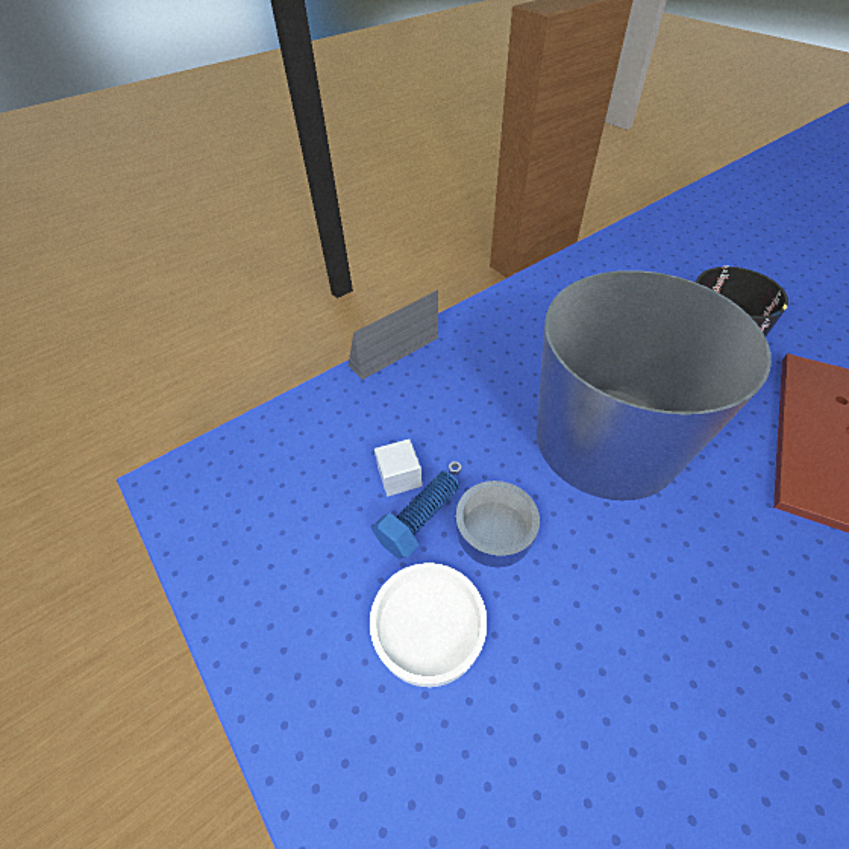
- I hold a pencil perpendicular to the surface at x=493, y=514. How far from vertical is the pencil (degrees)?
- 0 degrees
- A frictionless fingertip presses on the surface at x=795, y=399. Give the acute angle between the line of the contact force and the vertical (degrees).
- 0 degrees
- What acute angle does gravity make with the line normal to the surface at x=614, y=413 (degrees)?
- 85 degrees
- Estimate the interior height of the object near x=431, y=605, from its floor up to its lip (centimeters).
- 1.3cm
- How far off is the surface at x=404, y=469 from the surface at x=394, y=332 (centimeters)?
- 15.0cm
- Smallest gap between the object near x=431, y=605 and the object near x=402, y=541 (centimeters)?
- 0.8cm
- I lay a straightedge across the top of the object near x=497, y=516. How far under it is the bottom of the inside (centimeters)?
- 2.1cm
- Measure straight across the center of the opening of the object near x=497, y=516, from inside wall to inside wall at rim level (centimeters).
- 5.0cm
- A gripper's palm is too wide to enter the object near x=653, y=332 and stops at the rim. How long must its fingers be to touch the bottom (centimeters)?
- 11.7cm
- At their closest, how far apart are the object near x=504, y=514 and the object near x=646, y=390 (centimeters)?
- 4.2cm
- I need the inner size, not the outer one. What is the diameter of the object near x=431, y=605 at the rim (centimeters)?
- 6.7cm
